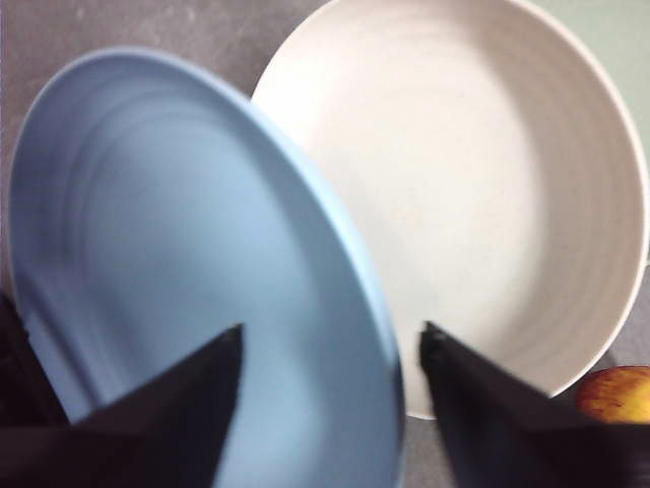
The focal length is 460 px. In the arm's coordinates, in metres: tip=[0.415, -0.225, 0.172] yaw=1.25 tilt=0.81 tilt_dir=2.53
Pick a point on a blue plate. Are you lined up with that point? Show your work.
Blue plate: pixel (182, 234)
Where the gripper would land if lowered straight down: (307, 356)
Gap right in the picture ~ -0.047 m
Gap up in the picture ~ 0.047 m
Picture right, in the arm's axes = (cos(yaw), sin(yaw)) = (cos(1.25), sin(1.25)) = (0.315, 0.949)
Picture up, in the arm's axes = (-sin(yaw), cos(yaw)) = (-0.949, 0.315)
Move = gap right * picture right + gap up * picture up = -0.047 * (0.315, 0.949) + 0.047 * (-0.949, 0.315) = (-0.059, -0.030) m
Target = tip + move = (0.415, -0.225) + (-0.059, -0.030) = (0.356, -0.255) m
Distance to move = sqrt((-0.059)**2 + (-0.030)**2) = 0.066 m
Lined up (within 0.02 m)? 0.066 >= 0.02, so no
